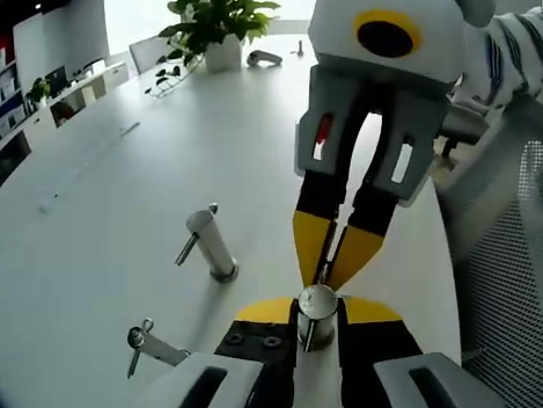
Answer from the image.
What's the z-distance of the point at x=486, y=197 from the camera?
Options: 123 millimetres | 185 millimetres
185 millimetres
What's the z-distance of the potted plant at x=221, y=17 from the camera?
Options: 154 millimetres | 305 millimetres | 606 millimetres
606 millimetres
What's the z-distance of the point at x=372, y=19 from the camera?
Options: 67 millimetres | 9 millimetres | 35 millimetres | 18 millimetres
67 millimetres
What's the z-distance of the point at x=323, y=159 from the camera?
Options: 601 millimetres | 357 millimetres | 212 millimetres | 126 millimetres
126 millimetres
What's the z-distance of the point at x=306, y=155 from the camera?
Options: 130 millimetres | 40 millimetres | 59 millimetres | 88 millimetres
130 millimetres
